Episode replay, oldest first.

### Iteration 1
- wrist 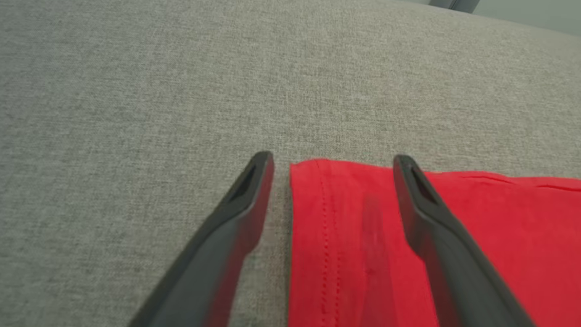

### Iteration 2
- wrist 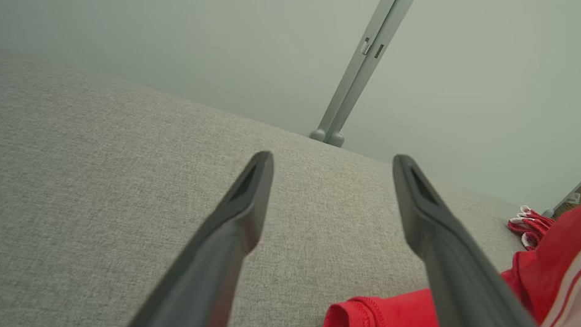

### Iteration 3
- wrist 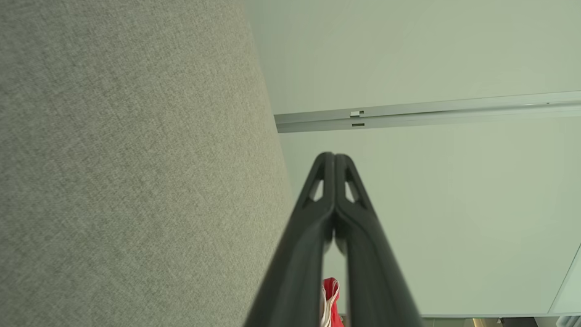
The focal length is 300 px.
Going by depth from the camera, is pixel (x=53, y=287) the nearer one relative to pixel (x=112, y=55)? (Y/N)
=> Y
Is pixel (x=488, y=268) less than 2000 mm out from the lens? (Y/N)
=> Y
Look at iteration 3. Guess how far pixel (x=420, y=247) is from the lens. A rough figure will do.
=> Approx. 1052 mm
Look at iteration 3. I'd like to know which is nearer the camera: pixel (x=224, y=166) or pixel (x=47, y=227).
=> Pixel (x=47, y=227)
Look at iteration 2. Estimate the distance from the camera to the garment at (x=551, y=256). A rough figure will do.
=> Approx. 198 mm
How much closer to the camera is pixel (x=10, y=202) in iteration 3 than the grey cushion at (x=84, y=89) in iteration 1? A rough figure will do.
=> 28 mm
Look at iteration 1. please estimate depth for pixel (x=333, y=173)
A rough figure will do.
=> Approx. 130 mm
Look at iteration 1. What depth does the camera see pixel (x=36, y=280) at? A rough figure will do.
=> Approx. 116 mm
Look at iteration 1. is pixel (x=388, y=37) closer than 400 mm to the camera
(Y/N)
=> Y
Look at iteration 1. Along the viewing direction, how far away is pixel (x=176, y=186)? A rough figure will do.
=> Approx. 135 mm
